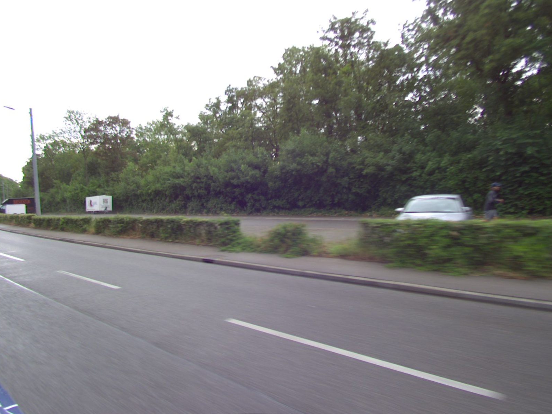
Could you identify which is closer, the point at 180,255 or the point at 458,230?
the point at 458,230

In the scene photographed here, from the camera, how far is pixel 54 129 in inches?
2408

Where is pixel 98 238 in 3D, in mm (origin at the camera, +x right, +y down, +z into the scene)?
(-8649, 1488, 16237)

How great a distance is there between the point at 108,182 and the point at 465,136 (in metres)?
54.7

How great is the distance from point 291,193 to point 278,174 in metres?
2.16

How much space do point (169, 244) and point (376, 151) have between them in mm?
18550

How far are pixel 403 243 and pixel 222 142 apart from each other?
155ft

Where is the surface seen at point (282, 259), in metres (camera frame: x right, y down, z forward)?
(0.14, 1.33, 8.93)

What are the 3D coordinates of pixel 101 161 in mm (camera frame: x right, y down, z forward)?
(-31044, -7791, 59497)

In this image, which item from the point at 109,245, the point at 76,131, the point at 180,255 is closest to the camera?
the point at 180,255

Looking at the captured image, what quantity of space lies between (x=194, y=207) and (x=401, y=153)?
23.2 metres

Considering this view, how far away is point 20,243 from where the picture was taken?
16175mm

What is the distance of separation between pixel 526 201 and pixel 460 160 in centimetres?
422

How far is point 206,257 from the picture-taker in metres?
9.78

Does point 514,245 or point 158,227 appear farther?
point 158,227

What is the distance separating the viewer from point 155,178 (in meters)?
43.9

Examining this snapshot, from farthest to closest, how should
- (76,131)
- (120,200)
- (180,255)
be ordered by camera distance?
1. (76,131)
2. (120,200)
3. (180,255)

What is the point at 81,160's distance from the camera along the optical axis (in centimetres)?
7015

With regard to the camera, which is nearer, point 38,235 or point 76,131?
point 38,235

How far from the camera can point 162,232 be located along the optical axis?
1350cm

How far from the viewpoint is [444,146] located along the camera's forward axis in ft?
78.1

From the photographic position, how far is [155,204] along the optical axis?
1795 inches

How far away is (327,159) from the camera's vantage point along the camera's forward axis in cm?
2713
